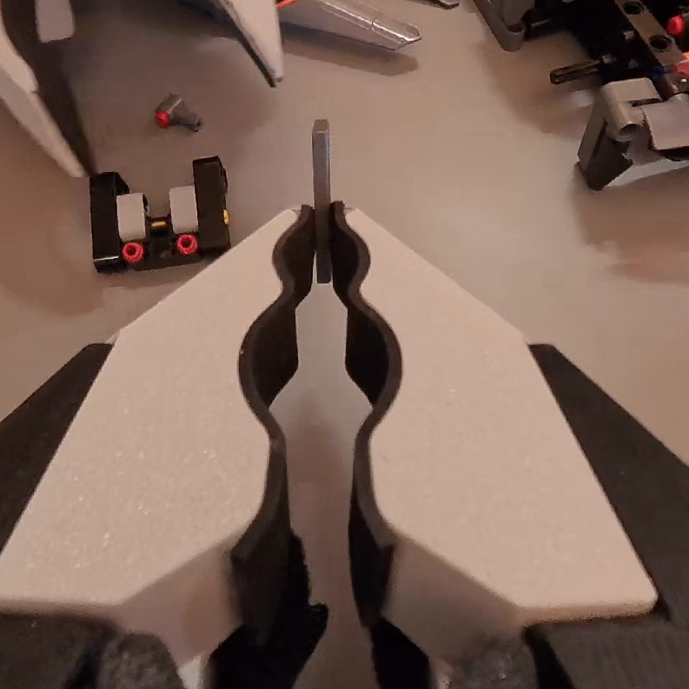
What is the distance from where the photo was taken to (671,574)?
7.0 centimetres

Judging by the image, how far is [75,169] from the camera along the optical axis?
17.7 cm

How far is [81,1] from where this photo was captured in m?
0.261

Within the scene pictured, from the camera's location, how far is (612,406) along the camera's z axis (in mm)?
88

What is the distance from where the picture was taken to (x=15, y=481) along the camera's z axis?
0.247 feet

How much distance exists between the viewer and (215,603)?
72 mm

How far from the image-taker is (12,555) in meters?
0.069

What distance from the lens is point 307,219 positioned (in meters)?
0.124

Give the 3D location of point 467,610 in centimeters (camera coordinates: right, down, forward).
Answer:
(1.2, 2.5, 7.0)

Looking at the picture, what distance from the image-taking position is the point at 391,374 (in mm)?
96
